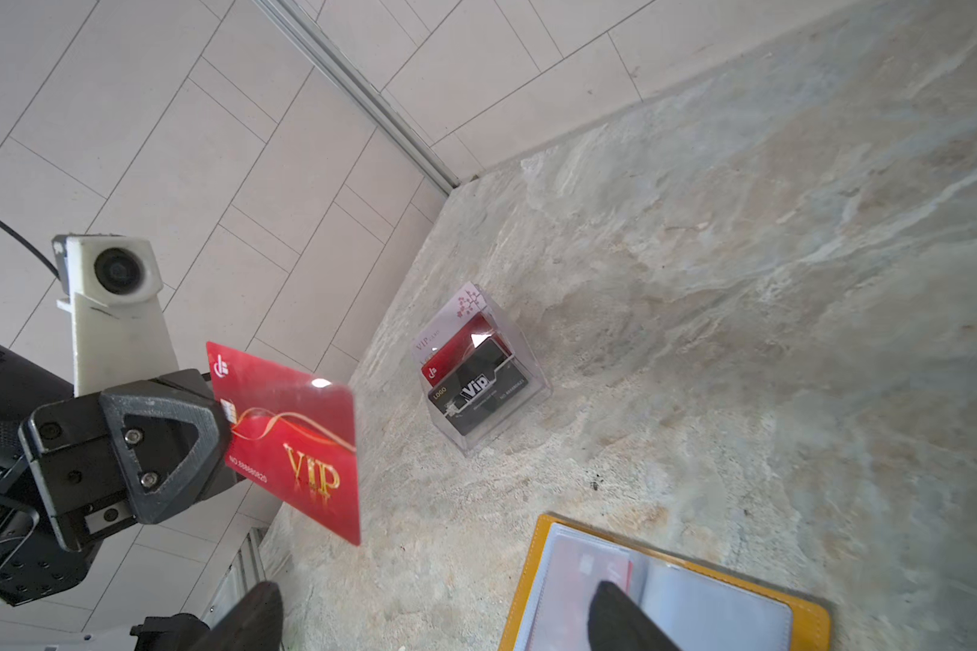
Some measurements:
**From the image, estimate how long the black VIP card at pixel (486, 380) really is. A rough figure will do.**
8 cm.

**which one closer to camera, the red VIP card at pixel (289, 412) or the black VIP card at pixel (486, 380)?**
The red VIP card.

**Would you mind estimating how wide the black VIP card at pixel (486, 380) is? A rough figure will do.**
5 cm.

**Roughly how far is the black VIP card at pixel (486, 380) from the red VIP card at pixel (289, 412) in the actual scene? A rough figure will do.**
26 cm.

